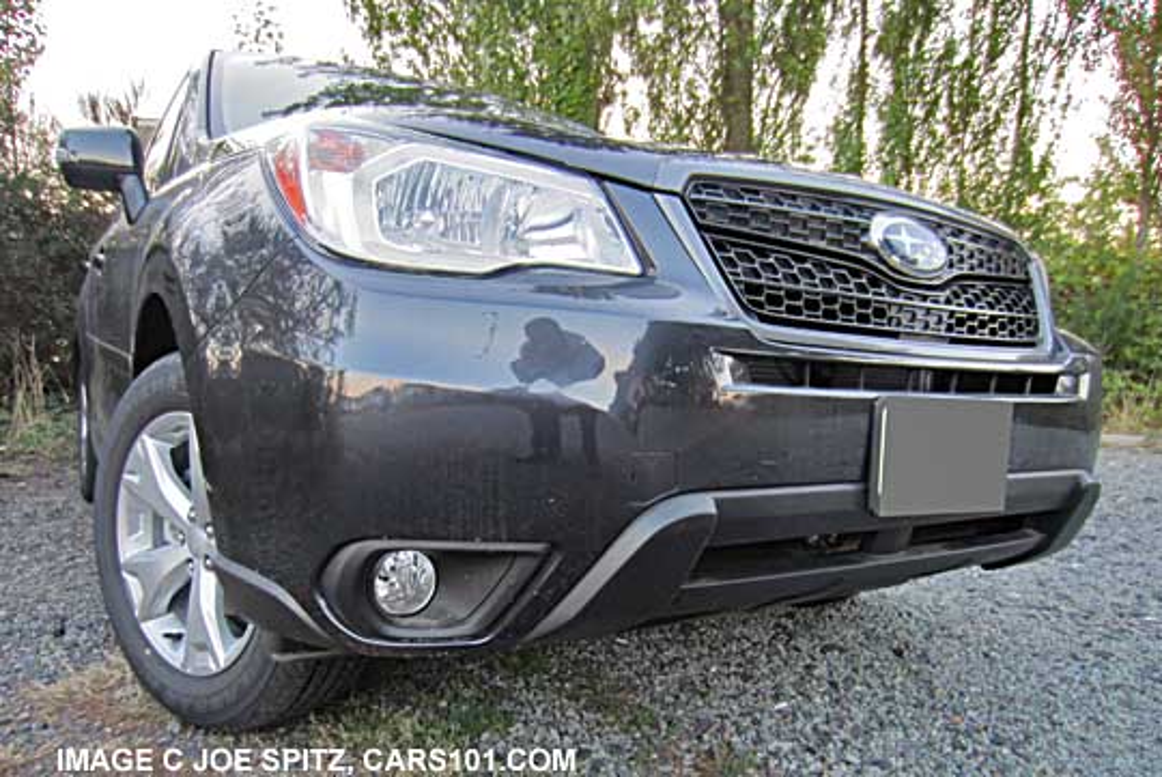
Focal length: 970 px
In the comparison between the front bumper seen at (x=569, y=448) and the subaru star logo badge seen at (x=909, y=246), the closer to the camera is the front bumper.
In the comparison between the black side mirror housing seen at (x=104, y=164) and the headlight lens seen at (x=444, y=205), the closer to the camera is the headlight lens.
